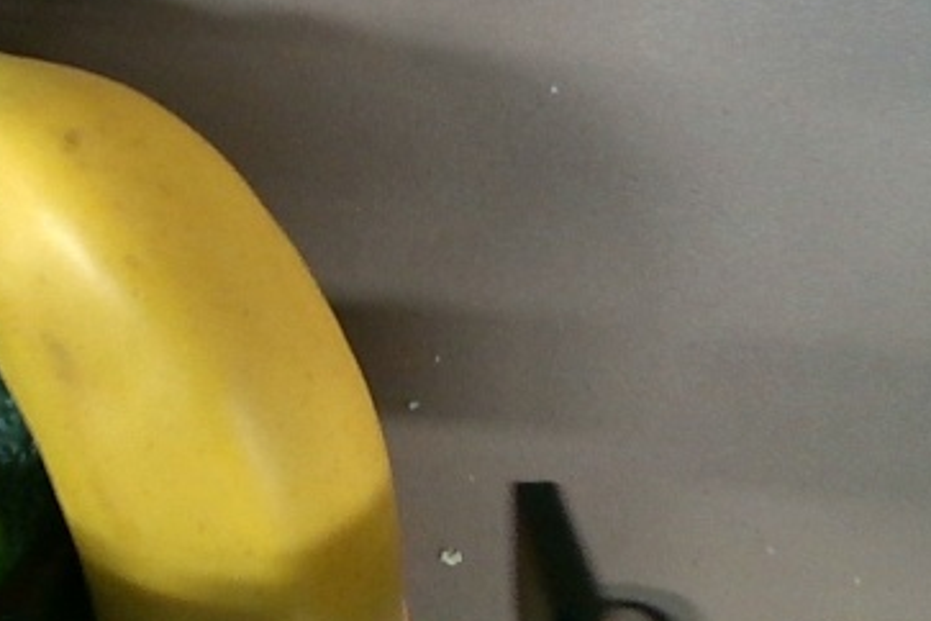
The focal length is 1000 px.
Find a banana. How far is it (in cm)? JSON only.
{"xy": [170, 350], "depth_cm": 11.3}
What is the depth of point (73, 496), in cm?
12.1
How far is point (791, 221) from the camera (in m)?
0.20
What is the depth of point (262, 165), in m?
0.22
